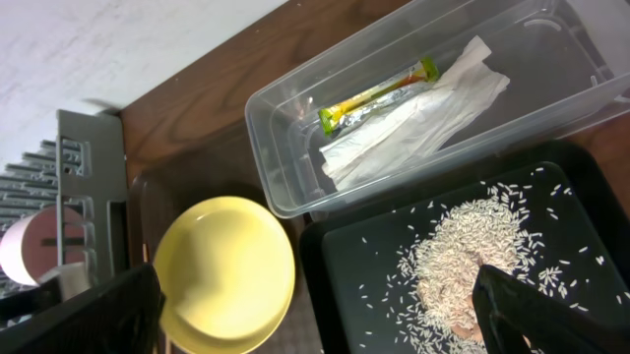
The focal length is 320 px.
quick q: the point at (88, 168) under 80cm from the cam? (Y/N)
Y
